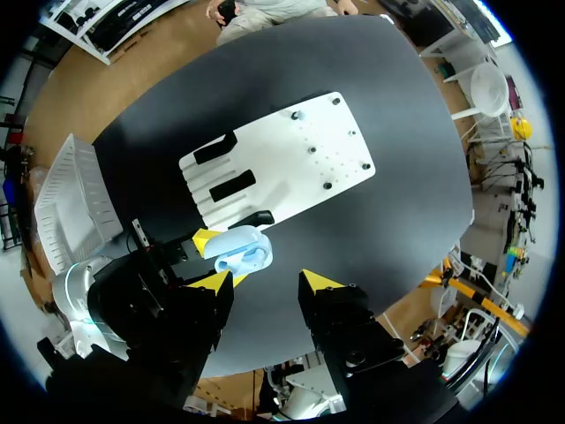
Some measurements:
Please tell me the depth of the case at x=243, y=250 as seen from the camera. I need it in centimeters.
13.9 cm

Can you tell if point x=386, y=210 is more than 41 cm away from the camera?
No

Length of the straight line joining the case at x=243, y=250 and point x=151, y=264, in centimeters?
9.6 cm

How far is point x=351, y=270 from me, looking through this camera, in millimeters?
316 mm

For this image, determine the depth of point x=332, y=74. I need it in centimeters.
27.1 cm

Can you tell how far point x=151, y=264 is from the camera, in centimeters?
14.5 cm

